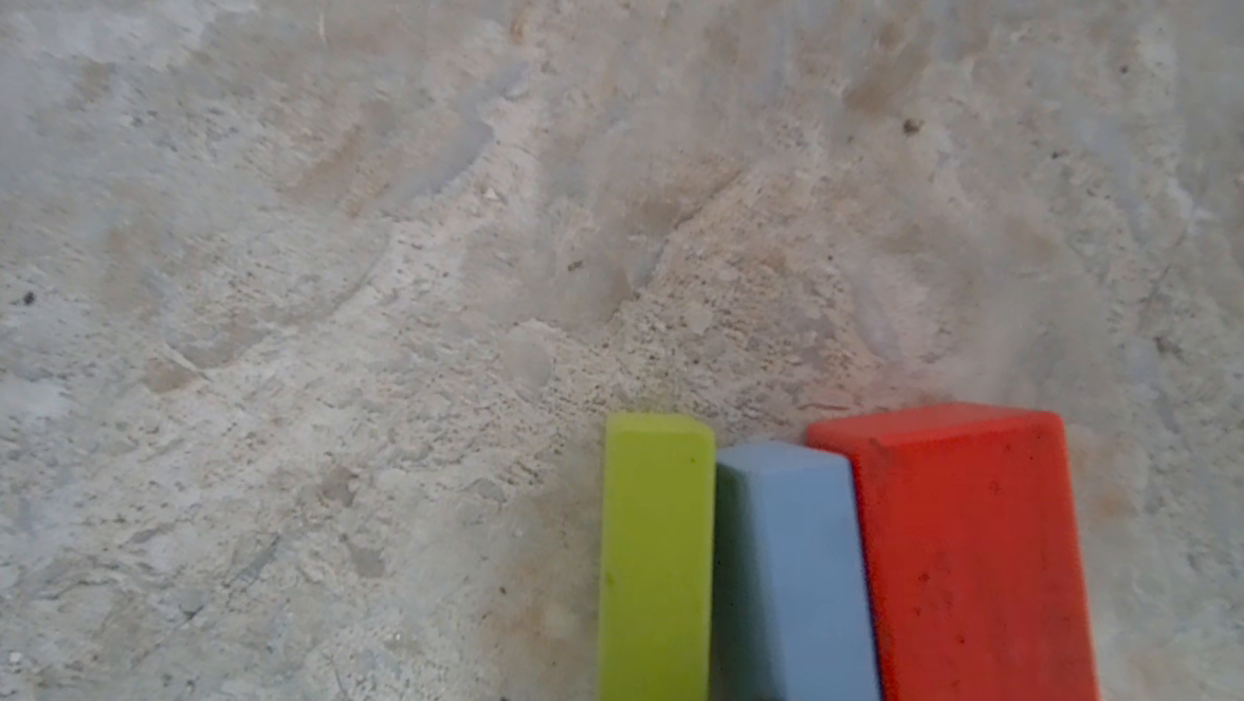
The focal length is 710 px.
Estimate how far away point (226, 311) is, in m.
0.125
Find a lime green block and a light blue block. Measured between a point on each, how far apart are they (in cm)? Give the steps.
Lime green block: pixel (652, 666), depth ≈ 9.5 cm
Light blue block: pixel (796, 569), depth ≈ 9.8 cm
Gap across the image ≈ 2.3 cm
Depth gap = 9.8 − 9.5 = 0.3 cm
Distance = √(gap across the image² + depth gap²) = √(2.3² + 0.3²) = 2.3 cm
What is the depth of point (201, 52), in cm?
12.6
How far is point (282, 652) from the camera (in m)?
0.123
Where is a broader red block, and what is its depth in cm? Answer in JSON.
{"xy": [971, 646], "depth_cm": 9.8}
